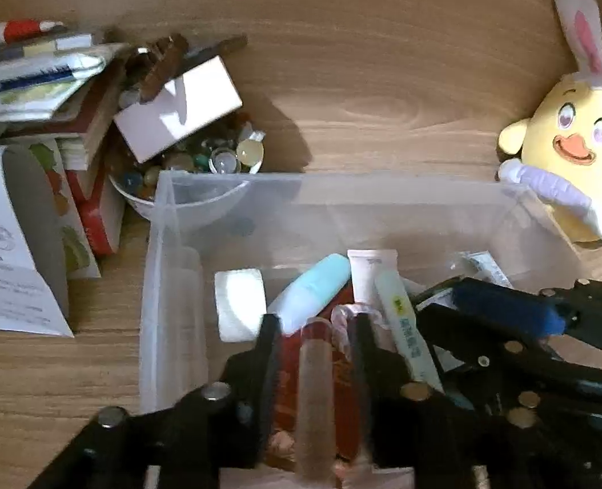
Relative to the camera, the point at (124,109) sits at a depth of 17.4 cm.
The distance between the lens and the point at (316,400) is 11.0 cm.
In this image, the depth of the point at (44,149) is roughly 13.7 cm.
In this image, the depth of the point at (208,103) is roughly 18.7 cm.
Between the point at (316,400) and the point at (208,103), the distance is 16.5 cm.
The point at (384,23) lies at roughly 23.6 cm from the camera.
